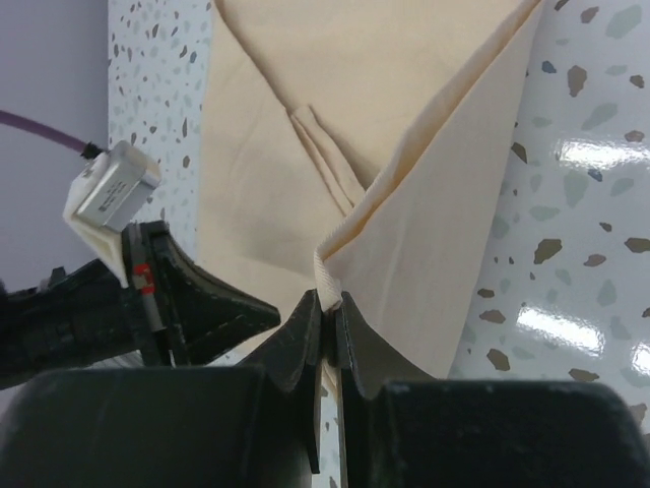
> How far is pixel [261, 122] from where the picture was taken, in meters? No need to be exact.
about 0.45 m
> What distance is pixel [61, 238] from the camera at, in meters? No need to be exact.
about 0.70 m
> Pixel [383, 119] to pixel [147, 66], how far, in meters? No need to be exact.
about 0.40 m
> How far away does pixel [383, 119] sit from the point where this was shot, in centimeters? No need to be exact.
about 37 cm
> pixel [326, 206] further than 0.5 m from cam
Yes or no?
no
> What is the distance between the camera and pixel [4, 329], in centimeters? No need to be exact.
about 22 cm
